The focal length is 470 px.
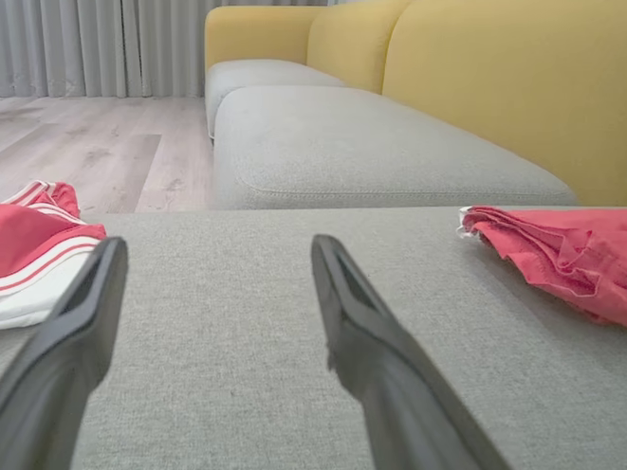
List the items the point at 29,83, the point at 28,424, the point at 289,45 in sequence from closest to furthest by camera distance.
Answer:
1. the point at 28,424
2. the point at 289,45
3. the point at 29,83

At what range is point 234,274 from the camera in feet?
1.16

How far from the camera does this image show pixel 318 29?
8.532ft

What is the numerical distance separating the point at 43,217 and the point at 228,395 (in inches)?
7.84

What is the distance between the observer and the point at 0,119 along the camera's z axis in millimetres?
2469

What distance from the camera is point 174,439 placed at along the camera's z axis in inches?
8.58

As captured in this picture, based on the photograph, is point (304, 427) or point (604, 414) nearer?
point (304, 427)

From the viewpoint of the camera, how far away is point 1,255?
0.28 metres

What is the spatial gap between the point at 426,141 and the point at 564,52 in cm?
30.4

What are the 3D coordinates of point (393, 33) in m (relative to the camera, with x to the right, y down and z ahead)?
(0.275, -0.709, 1.676)

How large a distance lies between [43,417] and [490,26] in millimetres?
1276

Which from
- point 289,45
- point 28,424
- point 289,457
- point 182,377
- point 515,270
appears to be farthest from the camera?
point 289,45

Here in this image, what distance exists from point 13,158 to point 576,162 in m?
2.00

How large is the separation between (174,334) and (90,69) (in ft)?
12.34

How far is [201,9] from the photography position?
340.9 cm

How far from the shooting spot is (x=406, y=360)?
7.6 cm

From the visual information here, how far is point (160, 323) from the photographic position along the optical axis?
290mm

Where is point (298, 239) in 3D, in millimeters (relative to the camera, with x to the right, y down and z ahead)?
(-14, 4, 426)

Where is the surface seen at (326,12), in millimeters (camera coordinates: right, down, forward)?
(73, -1205, 2511)

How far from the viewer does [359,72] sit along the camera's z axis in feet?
6.36

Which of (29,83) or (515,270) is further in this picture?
(29,83)

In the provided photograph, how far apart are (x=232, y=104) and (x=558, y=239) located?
1146 millimetres

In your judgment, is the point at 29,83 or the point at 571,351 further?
the point at 29,83
